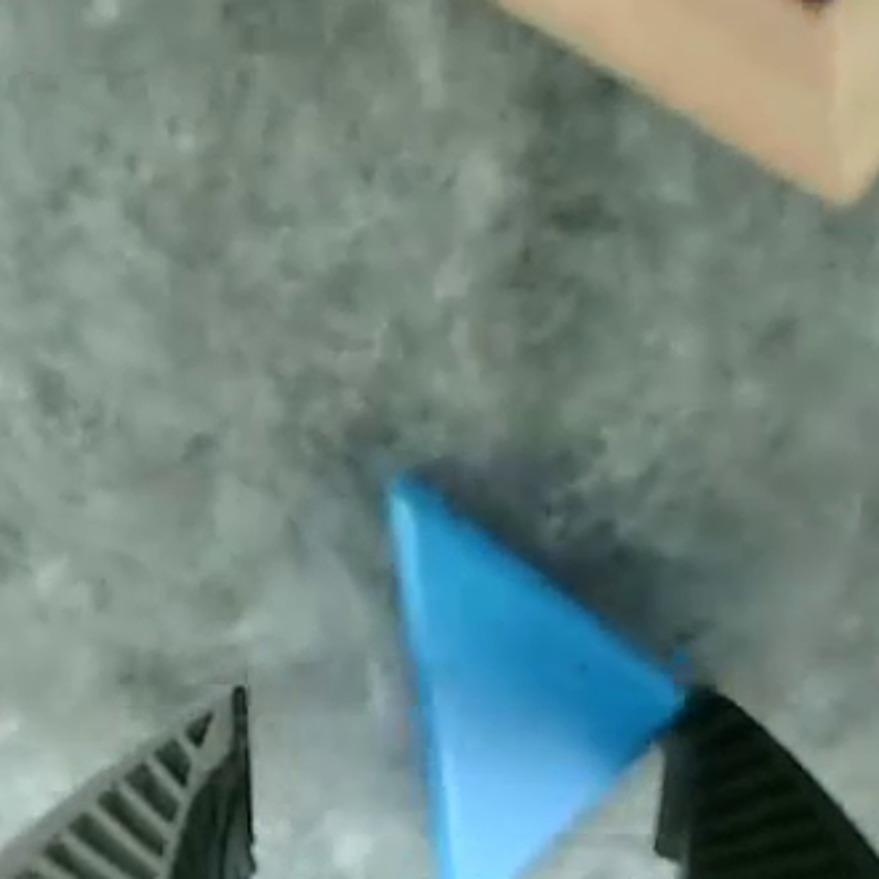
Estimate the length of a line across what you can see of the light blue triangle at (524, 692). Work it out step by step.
True span ≈ 2.5 cm
Opposite edges: (416, 707), (672, 673)
Span in the image = √((672 − 416)² + (707 − 673)²) = 258 px
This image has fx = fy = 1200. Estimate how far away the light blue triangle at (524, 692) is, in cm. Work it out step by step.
Distance from the camera = focal length × true span / span in the image = 1200 × 2.5 / 258 = 11.6 cm
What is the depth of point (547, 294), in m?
0.106
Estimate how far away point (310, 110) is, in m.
0.100
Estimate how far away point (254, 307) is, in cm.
10.7
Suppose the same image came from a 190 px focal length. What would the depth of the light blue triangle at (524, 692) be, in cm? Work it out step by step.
Distance from the camera = focal length × true span / span in the image = 190 × 2.5 / 258 = 1.8 cm
